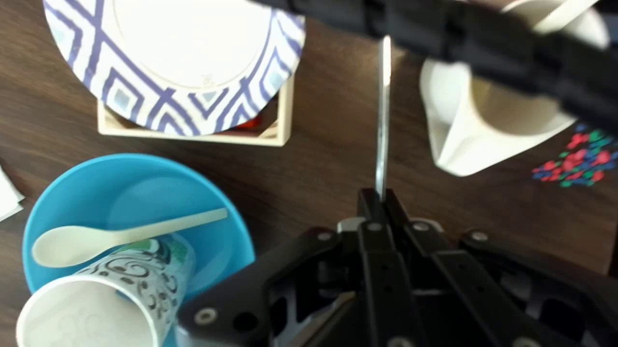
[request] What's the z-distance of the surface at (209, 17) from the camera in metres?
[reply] around 0.240 meters
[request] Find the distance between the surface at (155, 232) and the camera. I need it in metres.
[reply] around 0.303 meters
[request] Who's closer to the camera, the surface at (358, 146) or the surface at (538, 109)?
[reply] the surface at (538, 109)
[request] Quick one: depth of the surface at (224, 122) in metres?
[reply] around 0.243 meters
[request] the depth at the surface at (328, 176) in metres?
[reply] around 0.321 meters
